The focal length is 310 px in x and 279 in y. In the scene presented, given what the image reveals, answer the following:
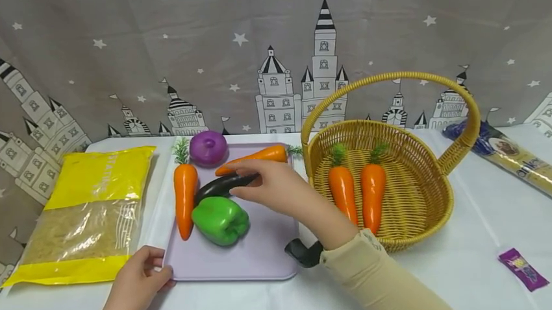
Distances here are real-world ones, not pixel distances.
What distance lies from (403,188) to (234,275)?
34.5cm

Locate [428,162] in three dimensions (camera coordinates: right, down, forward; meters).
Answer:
(0.270, 0.013, 0.569)

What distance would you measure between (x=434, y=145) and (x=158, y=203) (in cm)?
58.0

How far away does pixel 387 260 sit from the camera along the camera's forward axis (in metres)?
0.360

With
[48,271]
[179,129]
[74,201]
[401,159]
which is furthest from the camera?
[179,129]

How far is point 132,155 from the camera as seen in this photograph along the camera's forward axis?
24.47 inches

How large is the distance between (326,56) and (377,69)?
0.108 metres

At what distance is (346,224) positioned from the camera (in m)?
0.377

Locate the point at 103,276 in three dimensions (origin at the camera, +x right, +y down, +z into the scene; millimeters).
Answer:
(-261, 204, 487)

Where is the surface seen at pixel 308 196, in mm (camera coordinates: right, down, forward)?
(38, 55, 384)

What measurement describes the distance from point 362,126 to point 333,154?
8.7 cm

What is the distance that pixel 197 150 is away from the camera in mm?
621

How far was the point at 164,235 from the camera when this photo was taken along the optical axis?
539 millimetres

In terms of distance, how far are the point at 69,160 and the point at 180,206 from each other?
0.271 m

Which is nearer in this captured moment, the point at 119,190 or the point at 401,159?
the point at 119,190

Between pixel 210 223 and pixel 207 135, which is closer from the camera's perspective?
pixel 210 223

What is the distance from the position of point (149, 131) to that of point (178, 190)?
0.230 meters

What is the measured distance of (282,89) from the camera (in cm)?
62.1

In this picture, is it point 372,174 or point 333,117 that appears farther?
point 333,117

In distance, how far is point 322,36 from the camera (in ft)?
1.781

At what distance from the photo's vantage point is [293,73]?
0.598m

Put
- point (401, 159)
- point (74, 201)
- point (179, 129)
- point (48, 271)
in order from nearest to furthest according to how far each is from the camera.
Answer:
point (48, 271) < point (74, 201) < point (401, 159) < point (179, 129)

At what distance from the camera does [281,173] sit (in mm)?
401
